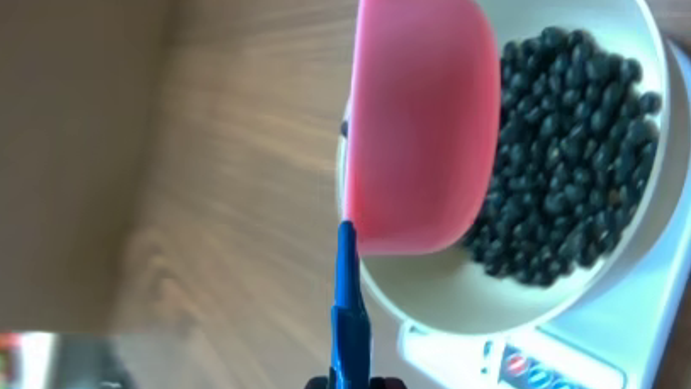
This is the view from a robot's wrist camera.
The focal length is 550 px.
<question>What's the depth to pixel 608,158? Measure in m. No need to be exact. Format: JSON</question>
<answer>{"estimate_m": 0.23}</answer>
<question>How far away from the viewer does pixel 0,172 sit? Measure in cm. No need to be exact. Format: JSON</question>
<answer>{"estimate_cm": 82}</answer>
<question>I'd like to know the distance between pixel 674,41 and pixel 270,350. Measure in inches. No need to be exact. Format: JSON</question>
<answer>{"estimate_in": 16}</answer>
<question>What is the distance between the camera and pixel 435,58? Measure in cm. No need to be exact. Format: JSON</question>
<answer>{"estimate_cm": 12}</answer>
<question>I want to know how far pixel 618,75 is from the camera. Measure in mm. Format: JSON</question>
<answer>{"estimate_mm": 236}</answer>
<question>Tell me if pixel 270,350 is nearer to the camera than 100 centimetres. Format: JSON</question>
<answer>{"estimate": true}</answer>
